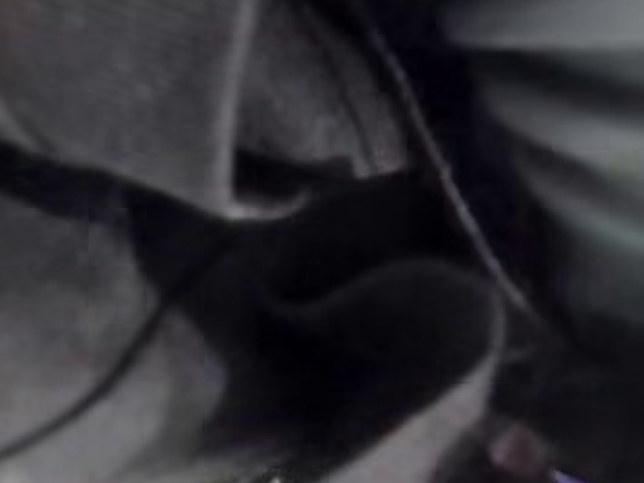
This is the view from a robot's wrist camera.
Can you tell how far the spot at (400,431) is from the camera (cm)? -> Approx. 6.4 cm
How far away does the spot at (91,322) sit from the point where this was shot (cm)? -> Approx. 6.2 cm
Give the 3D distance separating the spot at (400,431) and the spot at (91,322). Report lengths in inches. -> Approx. 1.5 in
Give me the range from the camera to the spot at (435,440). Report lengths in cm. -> Approx. 7.0 cm
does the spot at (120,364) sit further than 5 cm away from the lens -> Yes
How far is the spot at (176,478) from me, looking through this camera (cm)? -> Approx. 6.7 cm
